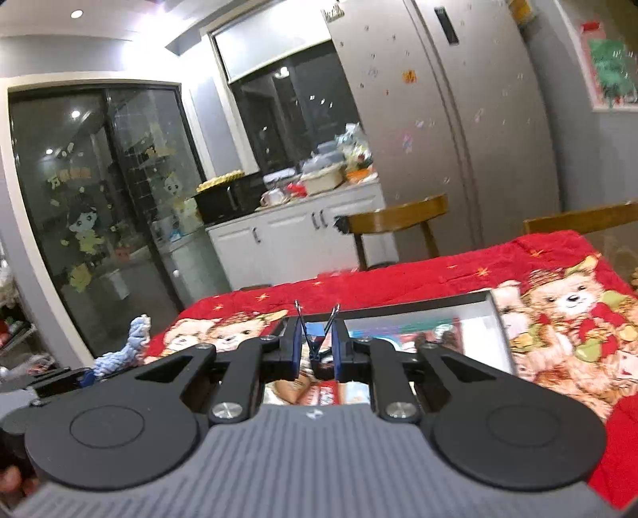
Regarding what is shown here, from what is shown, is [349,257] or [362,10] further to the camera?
[349,257]

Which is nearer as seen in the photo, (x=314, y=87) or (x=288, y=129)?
(x=314, y=87)

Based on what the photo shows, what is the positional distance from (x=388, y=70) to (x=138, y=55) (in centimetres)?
196.8

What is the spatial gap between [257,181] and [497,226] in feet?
5.556

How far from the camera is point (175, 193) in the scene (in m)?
2.129

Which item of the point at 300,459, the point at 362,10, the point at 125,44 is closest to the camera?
the point at 300,459

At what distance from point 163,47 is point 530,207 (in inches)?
118.42

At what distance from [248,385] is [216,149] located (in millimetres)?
2628

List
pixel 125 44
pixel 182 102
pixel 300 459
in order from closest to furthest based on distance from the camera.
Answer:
pixel 300 459, pixel 125 44, pixel 182 102

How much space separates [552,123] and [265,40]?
211.0 centimetres

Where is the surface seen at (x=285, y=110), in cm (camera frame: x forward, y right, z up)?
(217.7, -24.5, 114.3)

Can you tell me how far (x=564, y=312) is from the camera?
286 mm

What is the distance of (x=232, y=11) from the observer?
1.803m

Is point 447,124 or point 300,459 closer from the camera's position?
point 300,459

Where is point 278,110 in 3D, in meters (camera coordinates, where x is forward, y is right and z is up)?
(2.195, -0.299, 1.147)

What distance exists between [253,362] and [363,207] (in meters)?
1.787

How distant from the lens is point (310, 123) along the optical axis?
215.6 cm

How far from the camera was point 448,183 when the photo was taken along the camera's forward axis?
1266mm

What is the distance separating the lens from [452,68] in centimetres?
105.1

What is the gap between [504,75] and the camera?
38.55 inches

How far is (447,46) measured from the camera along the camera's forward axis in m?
1.010

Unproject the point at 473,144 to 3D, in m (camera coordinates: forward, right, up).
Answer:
(1.160, 0.717, 0.496)

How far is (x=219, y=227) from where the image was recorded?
2.185 meters
